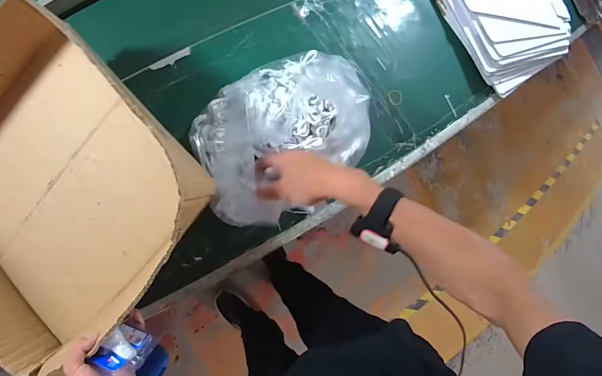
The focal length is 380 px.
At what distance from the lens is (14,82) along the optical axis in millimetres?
490

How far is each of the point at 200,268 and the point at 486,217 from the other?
145.1 centimetres

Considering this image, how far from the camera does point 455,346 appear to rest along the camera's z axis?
1481 mm

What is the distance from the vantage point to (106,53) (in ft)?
2.137

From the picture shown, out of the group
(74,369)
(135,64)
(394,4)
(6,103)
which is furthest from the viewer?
(394,4)

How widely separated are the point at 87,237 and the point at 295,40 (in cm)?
54.2

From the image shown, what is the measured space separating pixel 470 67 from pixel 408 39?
17.1 cm

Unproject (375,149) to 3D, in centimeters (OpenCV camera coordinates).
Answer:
(14.7, -7.3, 72.6)

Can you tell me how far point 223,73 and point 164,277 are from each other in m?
0.394

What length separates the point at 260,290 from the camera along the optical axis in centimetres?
131.8

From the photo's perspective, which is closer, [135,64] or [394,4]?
[135,64]

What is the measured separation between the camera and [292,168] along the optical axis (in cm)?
48.3

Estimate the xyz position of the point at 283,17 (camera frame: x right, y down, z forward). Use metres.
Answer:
(-0.033, -0.353, 0.725)

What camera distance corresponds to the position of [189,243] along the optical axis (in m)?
0.636

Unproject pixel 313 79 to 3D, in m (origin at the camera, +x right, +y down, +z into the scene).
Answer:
(0.024, -0.198, 0.667)

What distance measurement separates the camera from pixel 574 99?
189.6 centimetres

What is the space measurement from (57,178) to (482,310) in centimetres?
61.9

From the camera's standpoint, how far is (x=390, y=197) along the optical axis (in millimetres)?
454

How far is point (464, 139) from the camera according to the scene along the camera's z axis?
166.7 cm

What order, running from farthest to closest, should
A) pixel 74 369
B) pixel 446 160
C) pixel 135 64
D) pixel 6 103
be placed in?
pixel 446 160
pixel 135 64
pixel 6 103
pixel 74 369

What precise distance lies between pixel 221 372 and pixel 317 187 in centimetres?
110.4

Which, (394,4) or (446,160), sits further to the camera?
(446,160)
